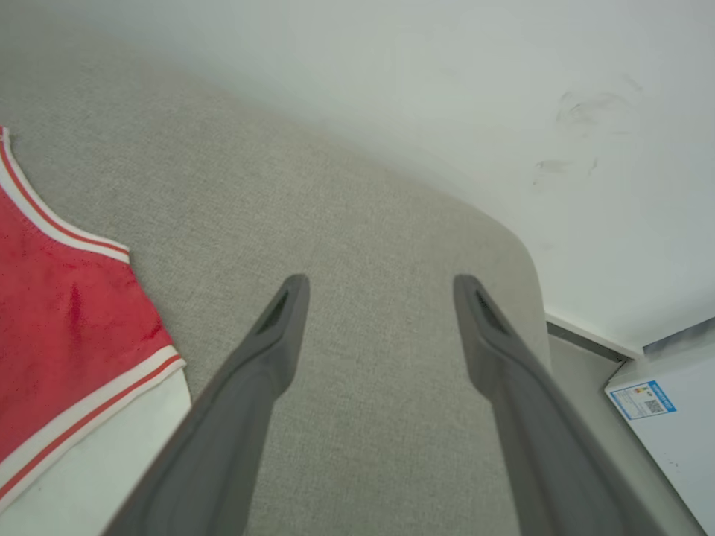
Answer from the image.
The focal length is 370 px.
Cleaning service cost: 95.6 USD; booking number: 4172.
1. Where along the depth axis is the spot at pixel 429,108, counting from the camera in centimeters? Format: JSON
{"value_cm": 52.4}
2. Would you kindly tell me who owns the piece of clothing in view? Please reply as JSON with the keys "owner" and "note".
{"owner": null, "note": "The photo can't show who owns it."}
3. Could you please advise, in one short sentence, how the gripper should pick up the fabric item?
Pinch a loose fold of the fabric gently and lift it slowly so it doesn't snag.
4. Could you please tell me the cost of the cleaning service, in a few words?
95.6 USD
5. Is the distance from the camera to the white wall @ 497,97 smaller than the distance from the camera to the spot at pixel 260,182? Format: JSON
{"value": false}
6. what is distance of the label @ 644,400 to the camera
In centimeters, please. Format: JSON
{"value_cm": 75.1}
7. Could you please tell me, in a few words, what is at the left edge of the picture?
A red and white garment
